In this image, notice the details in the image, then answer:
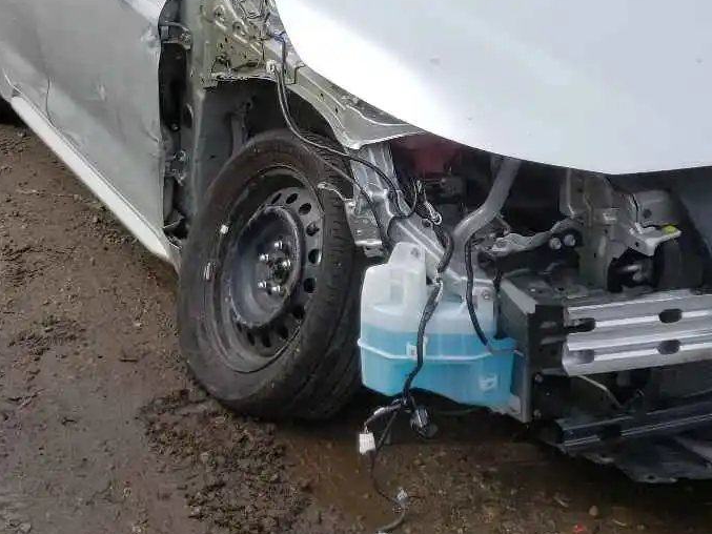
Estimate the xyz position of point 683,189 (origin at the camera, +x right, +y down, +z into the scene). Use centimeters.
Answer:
(70, -17, 292)

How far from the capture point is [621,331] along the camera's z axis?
283 centimetres

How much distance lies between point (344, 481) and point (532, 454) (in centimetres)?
49

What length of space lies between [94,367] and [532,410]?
5.33ft

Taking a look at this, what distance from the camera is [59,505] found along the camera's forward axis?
3404 mm

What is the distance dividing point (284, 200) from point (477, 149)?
752 millimetres

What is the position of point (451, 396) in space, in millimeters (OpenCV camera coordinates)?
(205, 276, 2970)

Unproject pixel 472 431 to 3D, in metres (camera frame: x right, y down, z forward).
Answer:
(0.31, 0.43, 3.65)

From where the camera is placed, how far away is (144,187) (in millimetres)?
4111

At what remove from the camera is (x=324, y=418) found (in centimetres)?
356

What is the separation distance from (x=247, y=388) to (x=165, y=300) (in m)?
1.07

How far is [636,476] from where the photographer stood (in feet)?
9.68

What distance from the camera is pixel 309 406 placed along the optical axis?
3.46 metres

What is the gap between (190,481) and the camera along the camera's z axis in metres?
3.47

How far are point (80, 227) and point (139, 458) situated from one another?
173 centimetres

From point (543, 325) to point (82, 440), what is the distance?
1462 millimetres

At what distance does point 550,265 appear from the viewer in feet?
9.76

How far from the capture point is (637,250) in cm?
290
